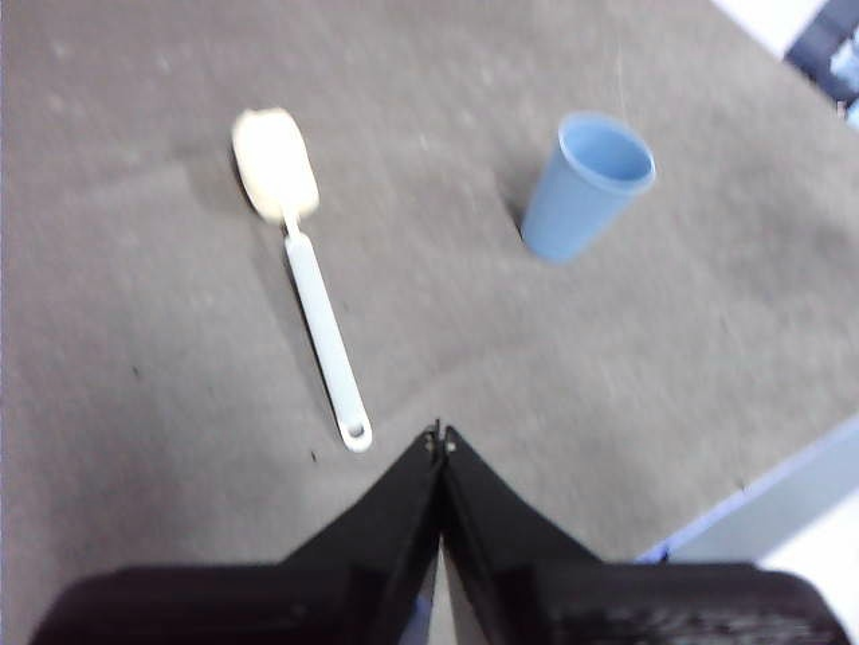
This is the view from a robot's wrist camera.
Distance, please: fingertips to the cup brush at column 302, row 262.
1: 0.169m
2: 0.326m
2
